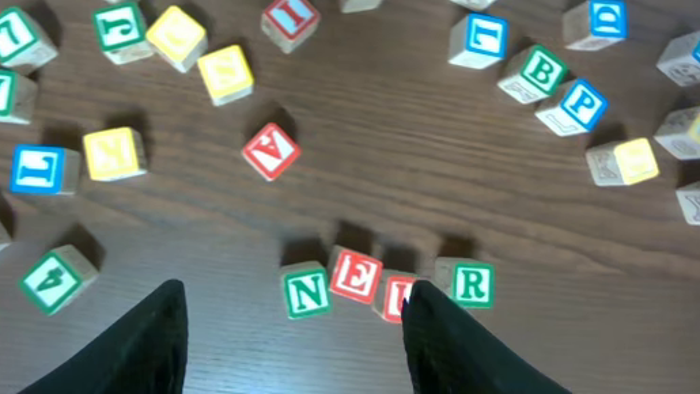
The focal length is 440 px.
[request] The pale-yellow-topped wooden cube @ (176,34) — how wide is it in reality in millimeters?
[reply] 37
